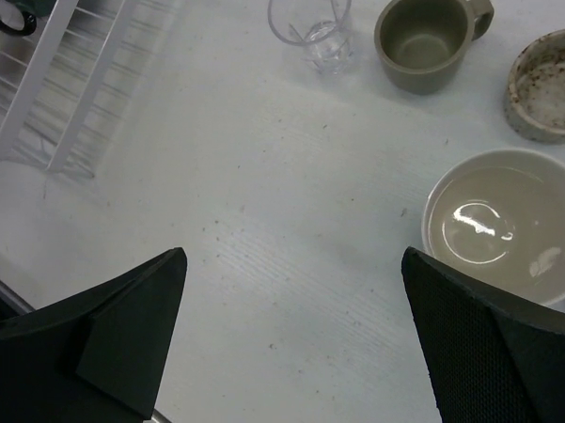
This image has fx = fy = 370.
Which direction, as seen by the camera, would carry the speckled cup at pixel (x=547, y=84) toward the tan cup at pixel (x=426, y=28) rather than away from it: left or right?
left
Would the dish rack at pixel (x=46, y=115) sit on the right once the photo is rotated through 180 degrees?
yes
